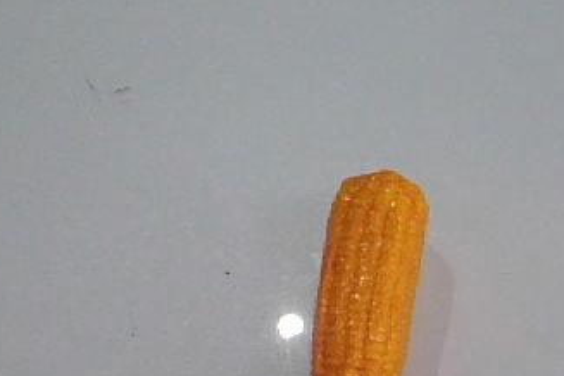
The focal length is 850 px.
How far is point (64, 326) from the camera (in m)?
0.424
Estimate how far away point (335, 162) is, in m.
0.464
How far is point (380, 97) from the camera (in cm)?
48.7
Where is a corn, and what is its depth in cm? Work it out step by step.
Pixel: (378, 214)
Edges: (318, 304), (412, 318)
Span in pixels = √((412 - 318)² + (318 - 304)²) = 95 px
True span ≈ 4.2 cm
Depth = focal length × true span / span in pixels = 850 × 4.2 / 95 = 37.6 cm
